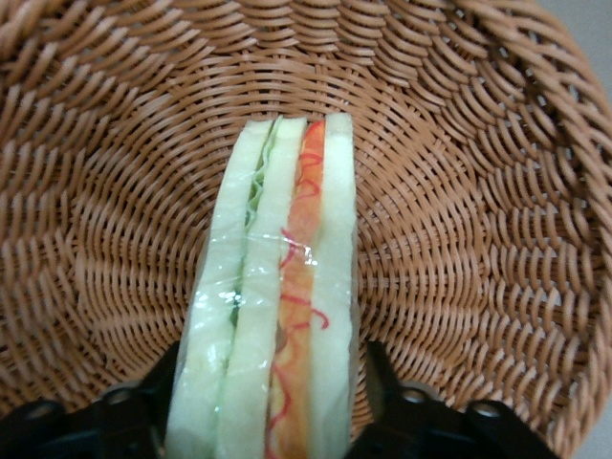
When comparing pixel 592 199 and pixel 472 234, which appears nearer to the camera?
pixel 592 199

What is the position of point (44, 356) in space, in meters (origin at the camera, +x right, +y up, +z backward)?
(-0.133, -0.061, -0.185)

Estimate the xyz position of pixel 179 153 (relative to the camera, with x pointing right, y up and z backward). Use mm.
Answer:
(-62, 39, -177)

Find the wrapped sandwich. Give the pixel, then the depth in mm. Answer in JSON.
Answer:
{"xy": [277, 288], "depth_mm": 114}

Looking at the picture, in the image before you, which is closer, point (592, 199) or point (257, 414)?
point (257, 414)

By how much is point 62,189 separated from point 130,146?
0.128ft

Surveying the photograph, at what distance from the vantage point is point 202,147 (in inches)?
7.00

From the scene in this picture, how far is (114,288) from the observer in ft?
0.630

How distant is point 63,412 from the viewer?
4.24 inches

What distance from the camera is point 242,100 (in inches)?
6.73

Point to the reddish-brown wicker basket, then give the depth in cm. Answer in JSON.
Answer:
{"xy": [459, 191], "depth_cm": 18.0}

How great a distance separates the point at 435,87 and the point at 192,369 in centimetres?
14.4

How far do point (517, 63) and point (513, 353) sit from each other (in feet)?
0.429

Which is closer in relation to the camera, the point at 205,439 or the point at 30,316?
the point at 205,439

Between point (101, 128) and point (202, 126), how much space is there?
4.7 cm

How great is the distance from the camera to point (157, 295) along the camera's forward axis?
19.4 cm

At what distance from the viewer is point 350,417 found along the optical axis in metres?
0.105

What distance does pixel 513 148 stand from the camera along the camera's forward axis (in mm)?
154

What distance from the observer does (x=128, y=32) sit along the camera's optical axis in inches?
5.78
